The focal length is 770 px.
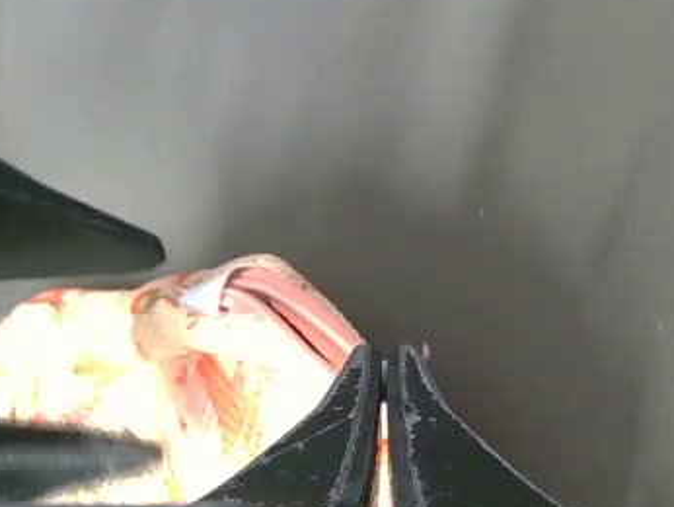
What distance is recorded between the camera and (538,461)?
238 millimetres

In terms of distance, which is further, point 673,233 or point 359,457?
point 673,233

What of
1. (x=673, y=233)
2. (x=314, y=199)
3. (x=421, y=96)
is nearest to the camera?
(x=673, y=233)

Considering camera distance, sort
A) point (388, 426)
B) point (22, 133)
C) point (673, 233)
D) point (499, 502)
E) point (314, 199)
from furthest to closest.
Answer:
point (22, 133) > point (314, 199) > point (673, 233) > point (388, 426) > point (499, 502)

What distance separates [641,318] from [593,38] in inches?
3.16

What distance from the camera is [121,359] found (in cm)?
24.3

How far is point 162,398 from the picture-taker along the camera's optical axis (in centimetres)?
22.3

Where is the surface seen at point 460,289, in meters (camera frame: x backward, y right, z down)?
(-0.245, 0.040, 0.012)

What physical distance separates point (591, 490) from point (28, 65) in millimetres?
301

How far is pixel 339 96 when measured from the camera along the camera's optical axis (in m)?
0.26

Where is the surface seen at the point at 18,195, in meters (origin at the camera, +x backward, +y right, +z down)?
(-0.215, -0.086, -0.016)

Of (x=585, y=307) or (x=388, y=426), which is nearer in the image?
(x=388, y=426)

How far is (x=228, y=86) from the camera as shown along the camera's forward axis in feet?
0.95

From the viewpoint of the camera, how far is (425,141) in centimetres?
24.4

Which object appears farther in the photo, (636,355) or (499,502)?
(636,355)

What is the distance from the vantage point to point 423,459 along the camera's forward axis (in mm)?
89

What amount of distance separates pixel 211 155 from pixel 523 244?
132 mm

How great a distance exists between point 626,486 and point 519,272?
0.07 meters

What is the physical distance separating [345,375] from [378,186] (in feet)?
0.46

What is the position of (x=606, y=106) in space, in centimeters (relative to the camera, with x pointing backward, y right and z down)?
(-20.7, 7.5, -4.1)

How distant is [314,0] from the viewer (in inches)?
10.27

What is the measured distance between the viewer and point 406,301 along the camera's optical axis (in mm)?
258

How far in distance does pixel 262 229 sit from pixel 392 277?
59 mm
